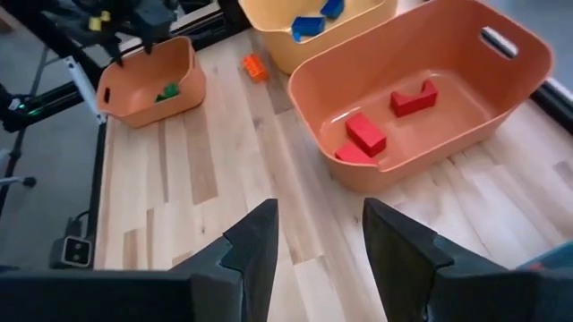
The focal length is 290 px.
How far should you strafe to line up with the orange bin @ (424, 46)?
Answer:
That's 19.7 centimetres to the right.
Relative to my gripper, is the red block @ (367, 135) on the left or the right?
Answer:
Right, as far as I can tell.
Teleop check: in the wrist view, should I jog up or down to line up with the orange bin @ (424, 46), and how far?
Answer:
It's 7.0 centimetres up.
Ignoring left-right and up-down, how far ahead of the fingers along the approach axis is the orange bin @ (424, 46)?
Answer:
38.1 centimetres forward.
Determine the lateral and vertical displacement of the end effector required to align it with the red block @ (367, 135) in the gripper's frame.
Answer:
Shift 10.1 centimetres to the right and 5.2 centimetres down.
